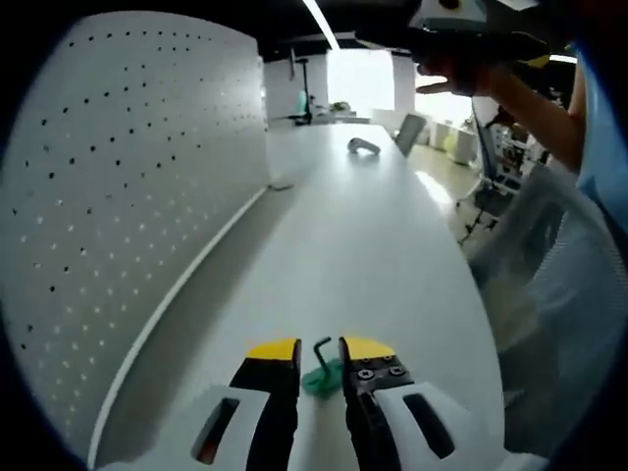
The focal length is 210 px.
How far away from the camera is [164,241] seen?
20.4cm

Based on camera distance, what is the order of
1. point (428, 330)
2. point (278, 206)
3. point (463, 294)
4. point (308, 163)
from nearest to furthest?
point (428, 330), point (463, 294), point (278, 206), point (308, 163)

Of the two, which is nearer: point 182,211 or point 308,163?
point 182,211

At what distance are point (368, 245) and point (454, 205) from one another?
7.206ft

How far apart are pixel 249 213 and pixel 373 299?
27.7cm

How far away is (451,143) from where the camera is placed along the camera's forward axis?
322.2 centimetres

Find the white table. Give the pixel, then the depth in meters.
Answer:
(372, 245), 0.281 meters

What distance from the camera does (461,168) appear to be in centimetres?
299.0

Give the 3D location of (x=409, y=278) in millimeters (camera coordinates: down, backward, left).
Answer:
(45, -228, -110)

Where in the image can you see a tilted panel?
(410,133)

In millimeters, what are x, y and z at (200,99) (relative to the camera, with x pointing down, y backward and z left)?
(-199, -211, 165)

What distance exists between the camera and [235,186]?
13.76 inches

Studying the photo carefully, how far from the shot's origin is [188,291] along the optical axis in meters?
0.225

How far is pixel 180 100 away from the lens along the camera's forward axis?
177 mm

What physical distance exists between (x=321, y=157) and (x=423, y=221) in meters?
0.456

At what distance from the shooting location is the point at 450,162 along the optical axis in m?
3.257

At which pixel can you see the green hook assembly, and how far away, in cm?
(321, 373), 14.5 cm

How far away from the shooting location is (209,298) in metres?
0.218

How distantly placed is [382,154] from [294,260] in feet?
1.989

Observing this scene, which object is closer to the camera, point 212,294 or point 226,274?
point 212,294

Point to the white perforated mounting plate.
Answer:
(127,196)
